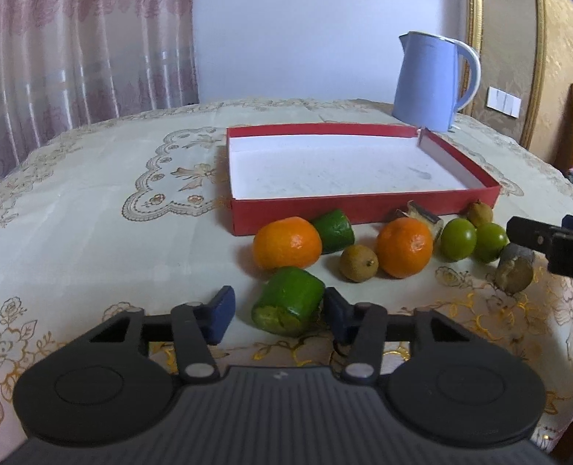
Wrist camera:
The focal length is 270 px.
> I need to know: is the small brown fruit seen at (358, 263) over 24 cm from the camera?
no
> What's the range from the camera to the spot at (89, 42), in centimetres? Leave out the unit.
57.6
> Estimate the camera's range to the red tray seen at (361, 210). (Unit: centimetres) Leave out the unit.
22.4
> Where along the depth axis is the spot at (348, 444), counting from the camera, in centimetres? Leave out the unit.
3.9
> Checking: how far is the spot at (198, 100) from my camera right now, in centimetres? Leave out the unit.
123.9
